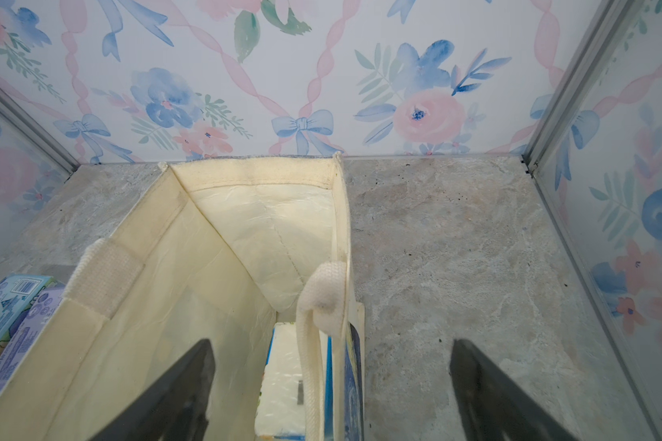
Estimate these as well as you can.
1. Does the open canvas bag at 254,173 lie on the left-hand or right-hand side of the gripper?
Left
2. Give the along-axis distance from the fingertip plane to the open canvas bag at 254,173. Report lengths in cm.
14.7 centimeters
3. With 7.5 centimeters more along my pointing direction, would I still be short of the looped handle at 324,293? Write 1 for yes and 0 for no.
0
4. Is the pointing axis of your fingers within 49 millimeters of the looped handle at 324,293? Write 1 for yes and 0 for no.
1
